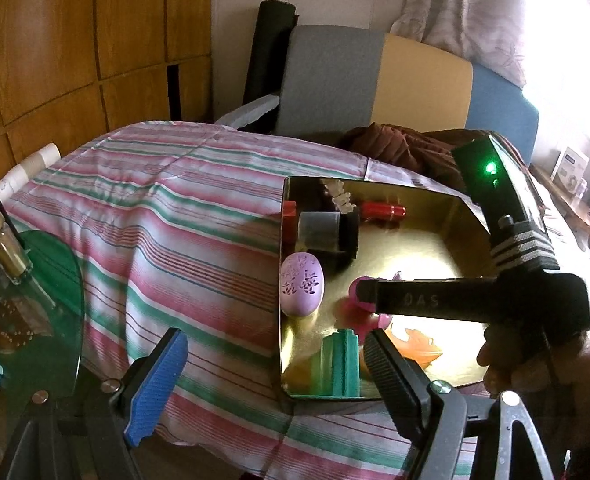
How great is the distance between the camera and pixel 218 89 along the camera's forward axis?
1331 millimetres

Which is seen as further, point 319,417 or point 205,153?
point 205,153

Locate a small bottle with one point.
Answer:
(2, 241)

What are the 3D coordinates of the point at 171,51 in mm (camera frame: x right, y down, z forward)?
(-524, -853, 895)

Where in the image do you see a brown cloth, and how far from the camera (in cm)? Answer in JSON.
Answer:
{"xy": [404, 147], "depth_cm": 53.2}

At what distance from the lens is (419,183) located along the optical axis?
49.4 centimetres

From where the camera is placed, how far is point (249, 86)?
109.3 cm

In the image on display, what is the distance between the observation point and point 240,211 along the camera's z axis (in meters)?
0.366

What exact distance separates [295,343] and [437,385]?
0.565 feet

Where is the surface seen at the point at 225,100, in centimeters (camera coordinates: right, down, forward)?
(-38.4, -80.3, 136.6)

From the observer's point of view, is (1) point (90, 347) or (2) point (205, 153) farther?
(2) point (205, 153)

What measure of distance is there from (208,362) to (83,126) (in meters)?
0.902

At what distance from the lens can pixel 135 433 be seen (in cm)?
5.1

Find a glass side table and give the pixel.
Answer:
(44, 314)

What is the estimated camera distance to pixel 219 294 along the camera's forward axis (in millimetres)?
258

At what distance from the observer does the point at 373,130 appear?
0.525 meters

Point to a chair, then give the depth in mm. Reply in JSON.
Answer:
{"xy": [369, 81], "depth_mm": 885}

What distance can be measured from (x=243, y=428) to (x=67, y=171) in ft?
2.121

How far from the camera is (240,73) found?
1250 mm

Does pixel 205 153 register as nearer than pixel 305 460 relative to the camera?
No

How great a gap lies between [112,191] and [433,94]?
107.2 centimetres
